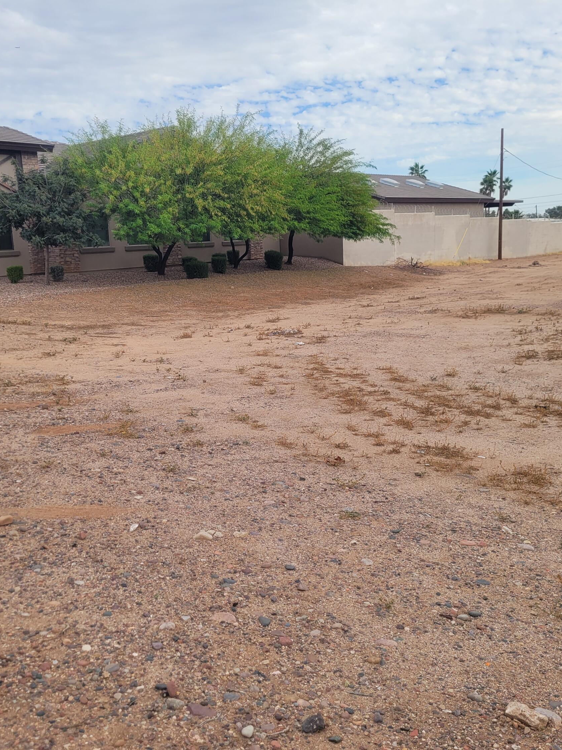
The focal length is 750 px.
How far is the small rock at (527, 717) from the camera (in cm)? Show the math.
Edges: (507, 705), (547, 725)
Real size ≈ 15.0 cm
Apparent size = √((547 - 507)² + (725 - 705)²) = 45 px
Distance from the camera = focal length × real size / apparent size = 750 × 15.0 / 45 = 250.0 cm
